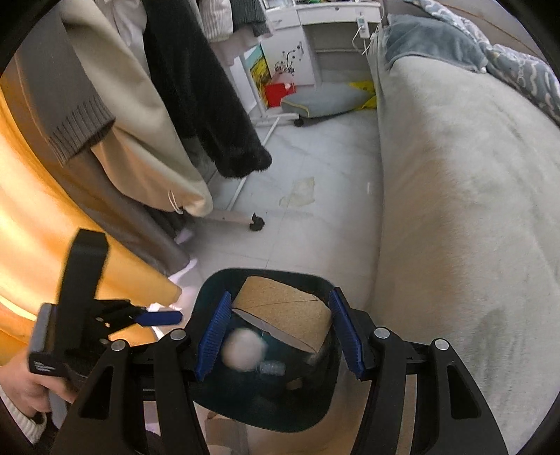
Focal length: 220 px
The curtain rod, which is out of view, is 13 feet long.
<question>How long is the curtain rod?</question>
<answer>13 feet</answer>
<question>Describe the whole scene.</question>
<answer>This is a bedroom with a bed covered in grey bedding on the right and clothes hanging on the left beside a yellow-orange fabric. A gripper reaches in from the bottom with a brown object between its fingers, over a round black container on the pale floor. A white piece of furniture stands at the back, with some colourful items near it.</answer>
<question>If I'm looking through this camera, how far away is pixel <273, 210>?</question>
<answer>741 mm.</answer>
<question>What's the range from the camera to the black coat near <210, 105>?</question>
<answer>305 mm.</answer>
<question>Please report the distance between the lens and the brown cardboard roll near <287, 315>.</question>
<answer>97 mm.</answer>
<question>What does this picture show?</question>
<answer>A gripper holds a brown roll-like object above a round black container on the floor of a bedroom, between a bed and some hanging clothes.</answer>
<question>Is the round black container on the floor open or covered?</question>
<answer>It is open at the top.</answer>
